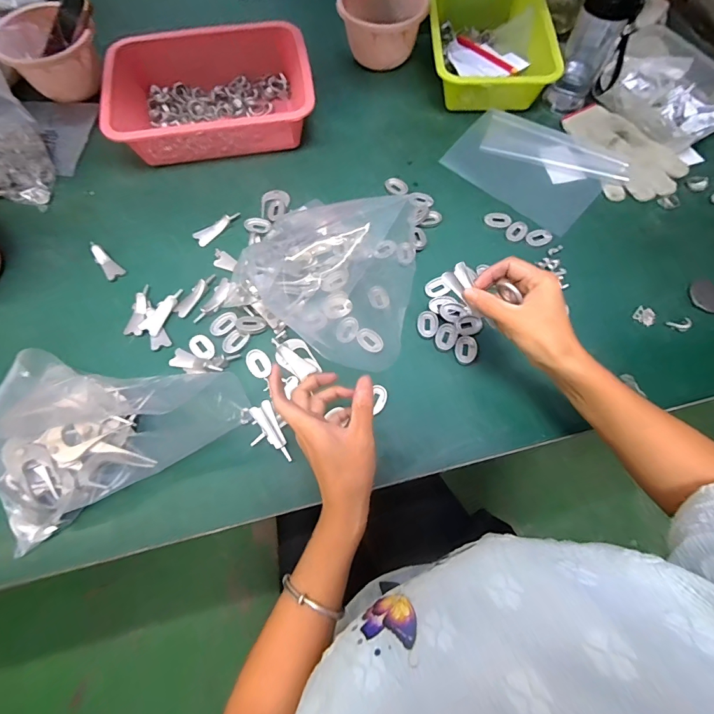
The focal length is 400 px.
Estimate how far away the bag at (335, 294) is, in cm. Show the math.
Edges: (232, 274), (414, 274)
Physical size ~ 24.1 cm
Size in pixels = 414 - 232 = 182 px
Distance = focal length * physical size / size in pixels = 400 * 24.1 / 182 = 53.0 cm
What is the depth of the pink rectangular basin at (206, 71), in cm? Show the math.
Edges: (100, 109), (314, 81)
Physical size ~ 34.4 cm
Size in pixels = sqrt((314 - 100)**2 + (109 - 81)**2) = 216 px
Distance = focal length * physical size / size in pixels = 400 * 34.4 / 216 = 63.7 cm
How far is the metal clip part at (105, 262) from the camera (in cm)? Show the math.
Edges: (90, 242), (123, 275)
Physical size ~ 6.5 cm
Size in pixels = sqrt((123 - 90)**2 + (275 - 242)**2) = 47 px
Distance = focal length * physical size / size in pixels = 400 * 6.5 / 47 = 55.3 cm
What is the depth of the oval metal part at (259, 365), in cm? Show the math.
Edges: (258, 349), (258, 378)
Physical size ~ 3.6 cm
Size in pixels = 378 - 349 = 29 px
Distance = focal length * physical size / size in pixels = 400 * 3.6 / 29 = 49.7 cm
